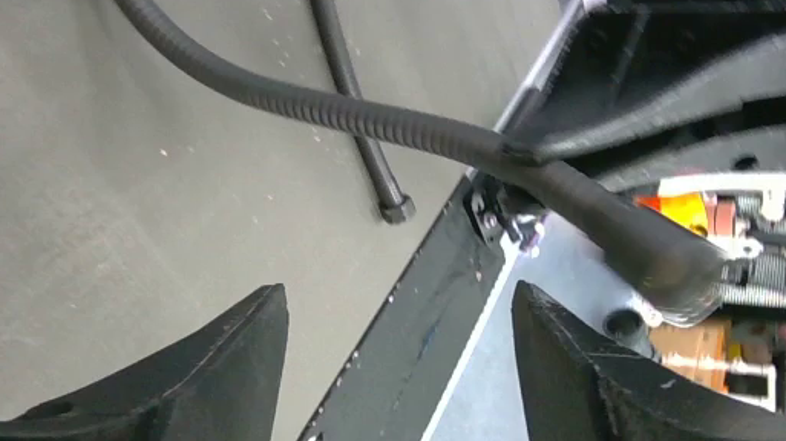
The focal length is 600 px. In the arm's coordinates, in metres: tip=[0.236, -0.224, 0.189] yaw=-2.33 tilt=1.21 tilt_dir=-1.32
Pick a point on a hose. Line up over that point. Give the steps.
Hose: pixel (203, 69)
Where the gripper would land: (63, 279)
Error right in the picture ≈ 0.023 m
Error up in the picture ≈ 0.084 m
Picture right, in the arm's axes = (cos(yaw), sin(yaw)) = (cos(-2.33), sin(-2.33)) = (-0.688, -0.725)
Picture up, in the arm's axes = (-sin(yaw), cos(yaw)) = (0.725, -0.688)
Move = error right · picture right + error up · picture up = 0.023 · (-0.688, -0.725) + 0.084 · (0.725, -0.688) = (0.045, -0.074) m
New position = tip + move = (0.236, -0.224) + (0.045, -0.074) = (0.281, -0.298) m
Length of the move = √(0.045² + (-0.074)²) = 0.087 m
Already lined up (within 0.02 m)? 0.087 ≥ 0.02, so no
